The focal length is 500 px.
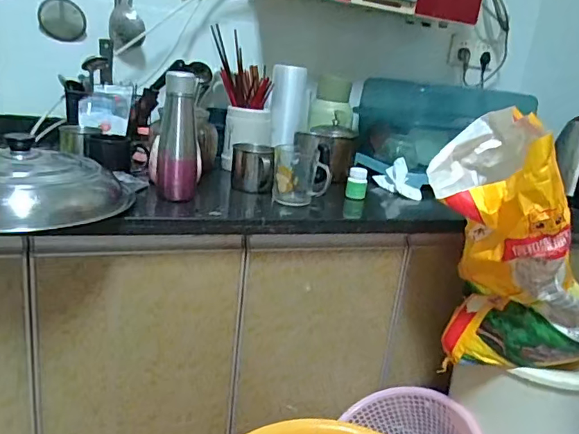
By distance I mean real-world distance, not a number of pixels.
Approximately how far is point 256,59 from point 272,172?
498mm

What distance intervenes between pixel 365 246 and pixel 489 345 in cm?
29.1

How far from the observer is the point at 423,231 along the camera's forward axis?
3.465 ft

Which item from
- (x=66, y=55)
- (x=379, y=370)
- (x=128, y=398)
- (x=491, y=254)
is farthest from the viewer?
(x=66, y=55)

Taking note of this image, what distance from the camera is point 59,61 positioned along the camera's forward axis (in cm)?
123.8

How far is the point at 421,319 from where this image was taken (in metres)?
1.113

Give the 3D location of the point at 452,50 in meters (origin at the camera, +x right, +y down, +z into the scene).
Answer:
(0.491, -0.500, 1.464)

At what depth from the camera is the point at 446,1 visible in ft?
5.710

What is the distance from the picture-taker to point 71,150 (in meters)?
1.033

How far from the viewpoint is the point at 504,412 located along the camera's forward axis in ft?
3.242

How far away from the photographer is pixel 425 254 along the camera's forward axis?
1.078 m

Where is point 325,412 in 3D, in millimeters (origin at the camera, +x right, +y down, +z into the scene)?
(79, 424, 1074)

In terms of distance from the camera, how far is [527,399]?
957mm

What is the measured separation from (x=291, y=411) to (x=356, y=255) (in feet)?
1.193

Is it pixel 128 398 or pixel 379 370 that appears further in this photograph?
pixel 379 370

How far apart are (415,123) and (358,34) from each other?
306 mm

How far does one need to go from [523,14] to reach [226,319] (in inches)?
52.67

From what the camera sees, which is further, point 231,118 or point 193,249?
point 231,118

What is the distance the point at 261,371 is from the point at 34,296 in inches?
17.40

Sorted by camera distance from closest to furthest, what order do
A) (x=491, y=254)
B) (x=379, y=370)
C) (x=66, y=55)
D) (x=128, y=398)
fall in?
(x=491, y=254) → (x=128, y=398) → (x=379, y=370) → (x=66, y=55)

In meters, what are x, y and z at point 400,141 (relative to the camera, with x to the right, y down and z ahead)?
(0.295, -0.200, 1.300)

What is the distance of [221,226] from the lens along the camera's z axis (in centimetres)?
84.5

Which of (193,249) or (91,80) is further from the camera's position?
(91,80)
